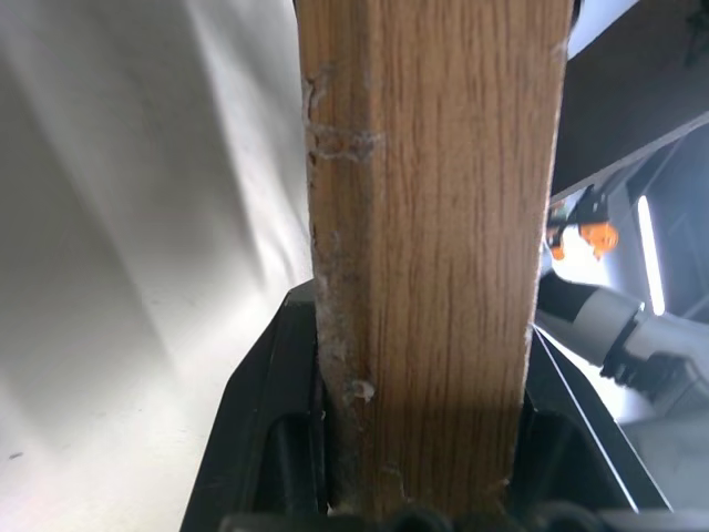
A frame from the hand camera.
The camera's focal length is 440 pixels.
[INFO] camera-to-point at (x=163, y=32) distance: 15.2 cm
[INFO] camera-to-point at (x=453, y=505) distance: 6.3 cm
[INFO] camera-to-point at (x=114, y=178) distance: 12.7 cm
